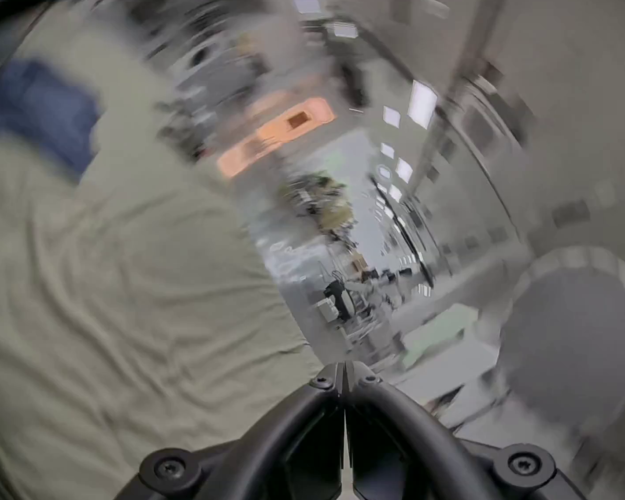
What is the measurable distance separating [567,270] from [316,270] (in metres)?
4.318

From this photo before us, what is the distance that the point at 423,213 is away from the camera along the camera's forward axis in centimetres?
746.3

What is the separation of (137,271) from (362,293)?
13.544ft

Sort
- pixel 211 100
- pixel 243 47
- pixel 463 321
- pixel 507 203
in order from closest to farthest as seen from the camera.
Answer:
pixel 243 47 < pixel 211 100 < pixel 463 321 < pixel 507 203

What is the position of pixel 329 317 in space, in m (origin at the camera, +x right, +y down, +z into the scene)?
(0.236, 0.984, 3.544)

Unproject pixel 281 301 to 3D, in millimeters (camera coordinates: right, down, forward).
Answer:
(-142, 228, 1101)

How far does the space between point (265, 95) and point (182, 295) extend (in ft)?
27.260

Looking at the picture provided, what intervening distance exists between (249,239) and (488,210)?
7.509 metres

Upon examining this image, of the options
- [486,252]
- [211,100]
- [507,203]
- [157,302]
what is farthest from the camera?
[486,252]

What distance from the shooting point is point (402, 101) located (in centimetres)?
685.7

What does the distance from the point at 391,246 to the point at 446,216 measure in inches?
86.53

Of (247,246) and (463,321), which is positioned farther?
(463,321)

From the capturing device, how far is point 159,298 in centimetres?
46.9

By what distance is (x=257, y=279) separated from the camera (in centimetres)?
99.3

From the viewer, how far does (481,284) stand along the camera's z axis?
5.336 meters

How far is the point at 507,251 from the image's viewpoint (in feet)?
12.395

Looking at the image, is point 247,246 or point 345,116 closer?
point 247,246

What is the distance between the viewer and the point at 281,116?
7.396 metres

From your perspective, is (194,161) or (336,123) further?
(336,123)

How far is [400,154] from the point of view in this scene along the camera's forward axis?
24.576ft

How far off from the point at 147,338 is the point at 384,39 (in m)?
9.106

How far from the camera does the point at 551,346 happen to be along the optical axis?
72.3cm

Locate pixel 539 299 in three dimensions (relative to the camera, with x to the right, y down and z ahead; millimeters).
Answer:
(1058, 234, 827)
